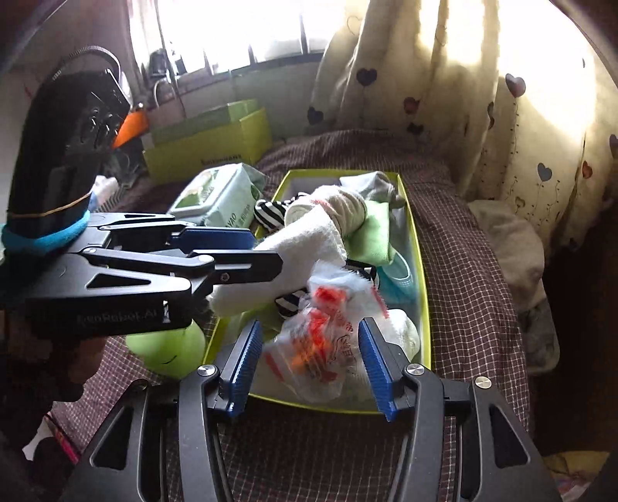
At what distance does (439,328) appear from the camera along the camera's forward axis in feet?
0.57

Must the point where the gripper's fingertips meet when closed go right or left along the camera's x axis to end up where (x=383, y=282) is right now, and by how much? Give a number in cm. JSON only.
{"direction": "right", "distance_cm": 5.7}

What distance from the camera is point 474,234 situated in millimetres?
243

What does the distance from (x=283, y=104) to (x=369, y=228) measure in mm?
490

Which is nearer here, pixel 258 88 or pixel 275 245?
pixel 275 245

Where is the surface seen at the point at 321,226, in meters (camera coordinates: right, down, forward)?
(0.008, -0.022, 0.150)

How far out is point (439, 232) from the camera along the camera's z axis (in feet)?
0.81

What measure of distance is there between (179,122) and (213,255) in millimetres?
414

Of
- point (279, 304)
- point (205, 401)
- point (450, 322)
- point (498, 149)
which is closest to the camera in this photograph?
point (205, 401)

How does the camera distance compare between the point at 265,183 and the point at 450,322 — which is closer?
the point at 450,322

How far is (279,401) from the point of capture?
127mm

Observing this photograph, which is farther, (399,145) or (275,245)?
(399,145)

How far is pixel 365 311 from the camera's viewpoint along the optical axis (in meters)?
0.13

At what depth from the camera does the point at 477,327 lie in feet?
0.53

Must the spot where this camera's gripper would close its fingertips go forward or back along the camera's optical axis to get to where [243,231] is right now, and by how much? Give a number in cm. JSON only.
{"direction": "forward", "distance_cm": 3.6}

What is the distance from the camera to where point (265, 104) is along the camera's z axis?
20.17 inches

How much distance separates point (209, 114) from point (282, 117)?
24.2 cm

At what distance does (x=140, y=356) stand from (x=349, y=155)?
39.8cm

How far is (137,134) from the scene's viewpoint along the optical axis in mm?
553

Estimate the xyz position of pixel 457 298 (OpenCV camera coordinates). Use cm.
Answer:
(14.1, 3.5, 19.3)

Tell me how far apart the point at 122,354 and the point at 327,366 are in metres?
0.23

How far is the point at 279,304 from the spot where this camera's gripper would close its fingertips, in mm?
32

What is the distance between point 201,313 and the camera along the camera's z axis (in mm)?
211

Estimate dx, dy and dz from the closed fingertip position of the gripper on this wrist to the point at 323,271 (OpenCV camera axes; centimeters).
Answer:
(0.8, -3.1, 0.9)

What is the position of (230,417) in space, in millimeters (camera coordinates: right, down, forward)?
(-25, 50, 62)

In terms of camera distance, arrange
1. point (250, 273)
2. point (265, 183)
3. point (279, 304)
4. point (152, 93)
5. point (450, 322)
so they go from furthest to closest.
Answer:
point (152, 93) → point (265, 183) → point (450, 322) → point (279, 304) → point (250, 273)

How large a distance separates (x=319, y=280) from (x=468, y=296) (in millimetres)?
154
